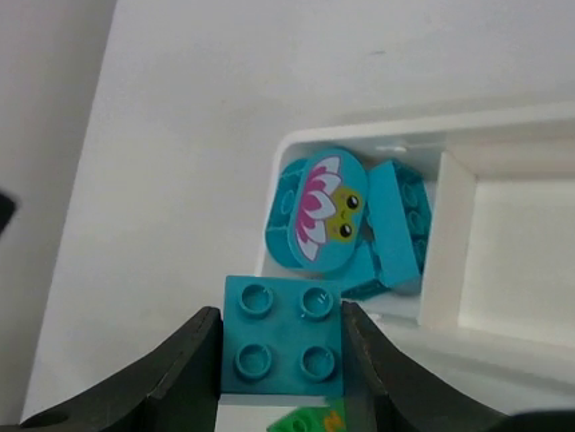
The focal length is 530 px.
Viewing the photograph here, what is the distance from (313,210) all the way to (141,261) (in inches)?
10.36

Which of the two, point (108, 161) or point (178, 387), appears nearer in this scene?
point (178, 387)

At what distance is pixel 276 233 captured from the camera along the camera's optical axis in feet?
0.886

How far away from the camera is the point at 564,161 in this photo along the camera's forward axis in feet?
0.732

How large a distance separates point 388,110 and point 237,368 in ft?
0.757

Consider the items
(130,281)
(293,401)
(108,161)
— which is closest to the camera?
(293,401)

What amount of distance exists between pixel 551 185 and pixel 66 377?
483 millimetres

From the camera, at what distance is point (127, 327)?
18.46 inches

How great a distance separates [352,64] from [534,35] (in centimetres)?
11.6

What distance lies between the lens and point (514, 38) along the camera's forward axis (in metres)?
0.274

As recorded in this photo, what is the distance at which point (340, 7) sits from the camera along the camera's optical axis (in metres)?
0.367

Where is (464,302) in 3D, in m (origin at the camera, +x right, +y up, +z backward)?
(0.087, -0.043, -0.256)

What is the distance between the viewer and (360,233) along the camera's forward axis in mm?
269

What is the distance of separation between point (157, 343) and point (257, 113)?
20.4 centimetres

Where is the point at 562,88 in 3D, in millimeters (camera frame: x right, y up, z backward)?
(131, 61, -252)

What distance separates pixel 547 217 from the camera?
24.0 cm

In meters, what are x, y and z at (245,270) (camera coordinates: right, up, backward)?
(-0.030, -0.040, -0.378)

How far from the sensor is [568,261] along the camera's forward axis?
0.229 meters

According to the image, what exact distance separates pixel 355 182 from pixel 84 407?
8.02 inches

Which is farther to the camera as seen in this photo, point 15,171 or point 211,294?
point 15,171

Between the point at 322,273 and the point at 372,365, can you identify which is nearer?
the point at 372,365

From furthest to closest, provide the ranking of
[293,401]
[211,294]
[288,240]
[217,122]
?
[217,122]
[211,294]
[288,240]
[293,401]

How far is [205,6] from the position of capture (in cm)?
48.6
